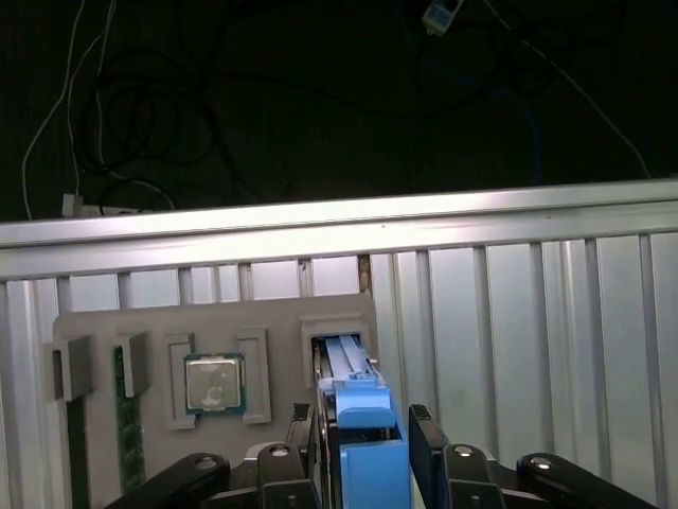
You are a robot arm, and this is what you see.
Width-wise, the square chip near (x=215, y=381) comes in at 34 millimetres.
From where the picture was taken, the square chip near (x=215, y=381) is about 256 millimetres away.
